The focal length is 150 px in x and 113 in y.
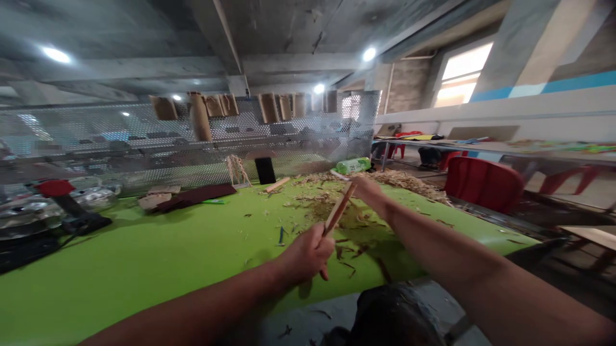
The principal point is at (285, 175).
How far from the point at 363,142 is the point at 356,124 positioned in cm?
12.9

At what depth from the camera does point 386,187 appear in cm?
61.3

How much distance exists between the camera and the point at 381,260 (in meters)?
0.296

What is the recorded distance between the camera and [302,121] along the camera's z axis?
6537 millimetres

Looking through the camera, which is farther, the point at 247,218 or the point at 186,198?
the point at 186,198

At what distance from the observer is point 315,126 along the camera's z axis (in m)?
5.348

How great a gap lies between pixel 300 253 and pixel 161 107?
74.5cm

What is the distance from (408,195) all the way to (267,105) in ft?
2.304

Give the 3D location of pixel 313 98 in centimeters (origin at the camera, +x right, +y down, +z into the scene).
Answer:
(119.1, -438.7, 657.9)

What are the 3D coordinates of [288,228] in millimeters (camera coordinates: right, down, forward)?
(7, 189, 409)

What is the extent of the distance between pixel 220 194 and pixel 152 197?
289 mm

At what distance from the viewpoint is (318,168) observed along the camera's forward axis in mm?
922

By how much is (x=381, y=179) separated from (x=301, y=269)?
2.098 ft

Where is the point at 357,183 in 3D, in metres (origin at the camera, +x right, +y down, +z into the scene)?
(0.213, 0.030, 0.452)

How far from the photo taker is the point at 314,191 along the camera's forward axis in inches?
24.89

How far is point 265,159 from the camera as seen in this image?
73.8 centimetres

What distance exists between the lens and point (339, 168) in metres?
0.823

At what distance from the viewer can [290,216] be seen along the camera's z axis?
0.466 m

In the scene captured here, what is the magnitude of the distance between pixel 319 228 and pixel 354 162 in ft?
1.977
